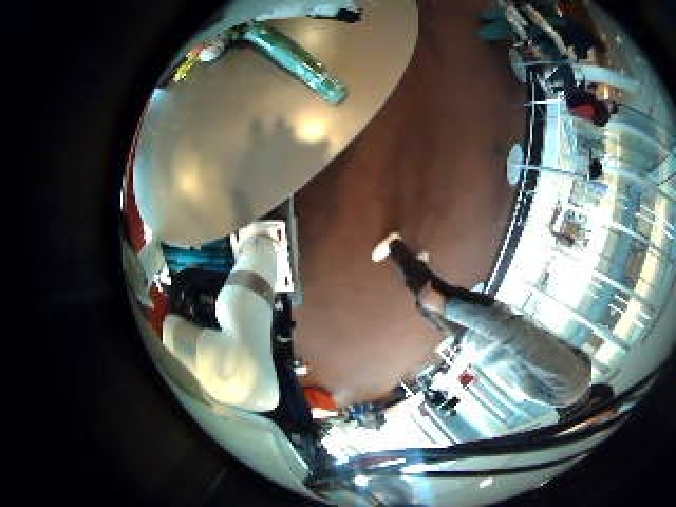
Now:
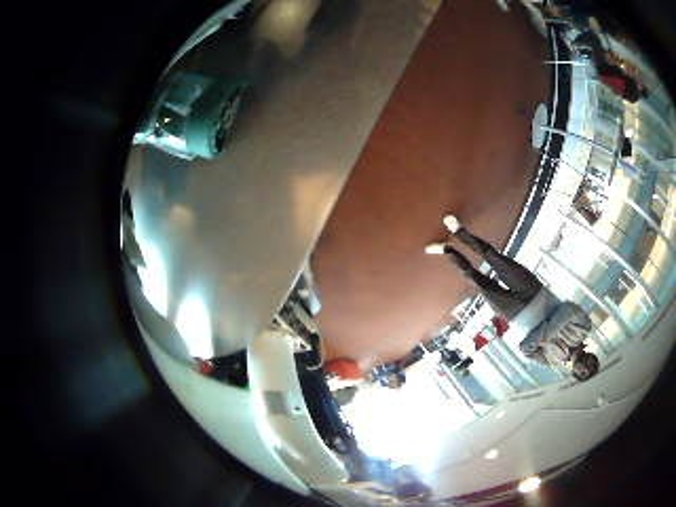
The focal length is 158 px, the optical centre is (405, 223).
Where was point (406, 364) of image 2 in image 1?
[387, 405]
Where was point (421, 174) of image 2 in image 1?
[407, 199]
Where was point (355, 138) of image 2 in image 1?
[371, 119]
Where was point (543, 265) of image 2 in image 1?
[533, 300]
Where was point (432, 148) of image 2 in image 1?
[416, 179]
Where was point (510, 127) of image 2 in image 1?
[486, 166]
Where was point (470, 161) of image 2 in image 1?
[449, 193]
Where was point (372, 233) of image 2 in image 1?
[360, 247]
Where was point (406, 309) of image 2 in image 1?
[387, 339]
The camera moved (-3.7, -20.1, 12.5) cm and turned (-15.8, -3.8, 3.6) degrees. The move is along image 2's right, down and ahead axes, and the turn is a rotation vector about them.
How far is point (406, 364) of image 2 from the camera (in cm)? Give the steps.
Match in image 1: (387, 405)
Lens distortion: too large to triangulate
Depth by eye ≈ 418.5 cm
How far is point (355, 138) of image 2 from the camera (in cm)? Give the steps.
Match in image 1: (371, 119)
Lens distortion: too large to triangulate
Depth by eye ≈ 6.5 cm
